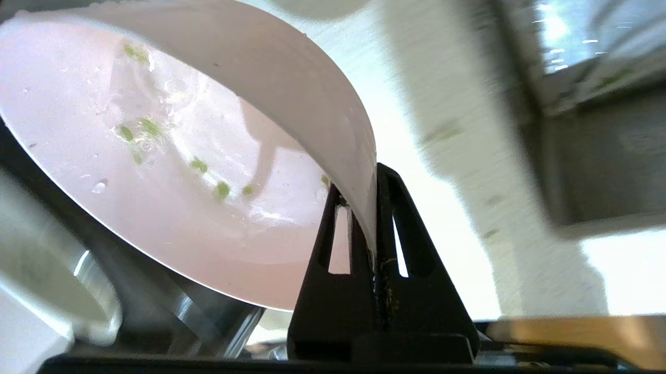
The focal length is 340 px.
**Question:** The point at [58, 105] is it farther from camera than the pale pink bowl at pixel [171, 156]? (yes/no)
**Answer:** no

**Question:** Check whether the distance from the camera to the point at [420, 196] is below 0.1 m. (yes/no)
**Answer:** no

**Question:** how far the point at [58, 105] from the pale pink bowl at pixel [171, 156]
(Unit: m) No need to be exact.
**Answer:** around 0.05 m

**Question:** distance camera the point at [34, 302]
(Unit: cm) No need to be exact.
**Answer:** around 34 cm

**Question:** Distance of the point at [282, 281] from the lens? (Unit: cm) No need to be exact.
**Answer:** around 18 cm

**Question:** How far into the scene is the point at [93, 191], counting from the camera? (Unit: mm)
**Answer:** around 157 mm

